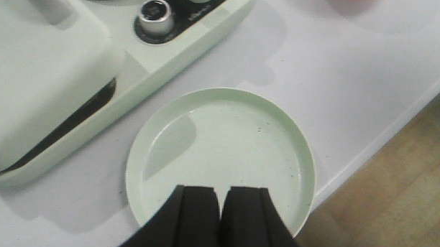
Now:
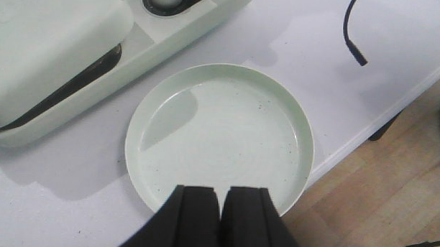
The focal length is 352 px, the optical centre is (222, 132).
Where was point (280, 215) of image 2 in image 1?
hidden
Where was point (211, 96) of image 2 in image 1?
[209, 120]
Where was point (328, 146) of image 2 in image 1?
[329, 166]
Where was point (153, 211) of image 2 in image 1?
hidden
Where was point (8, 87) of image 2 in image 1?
[5, 133]
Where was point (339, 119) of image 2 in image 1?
[339, 137]
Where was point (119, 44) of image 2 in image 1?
[113, 78]
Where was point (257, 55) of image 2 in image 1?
[253, 75]
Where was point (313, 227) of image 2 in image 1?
[323, 227]
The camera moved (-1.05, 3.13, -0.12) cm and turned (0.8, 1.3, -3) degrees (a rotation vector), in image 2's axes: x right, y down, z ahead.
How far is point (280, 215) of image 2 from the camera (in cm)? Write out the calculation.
Match in image 1: hidden, so can't triangulate
Depth ~ 31.8 cm
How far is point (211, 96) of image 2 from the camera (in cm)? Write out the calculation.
Match in image 1: (209, 120)
Lens distortion: small
Corrected for the turn = (209, 120) rotated by (-0.8, -1.3, 3) degrees = (202, 124)
Disparity in y = 124 - 96 = 28 px
Pixels from centre = 124 - 132 = -8 px
Depth = (focal length * move down - pixels from centre * move ahead) / disparity = (352 * 3.13 - (-8) * (-0.12)) / 28 = (1101.76 - 0.96) / 28 = 1100.8 / 28 = 39.3 cm
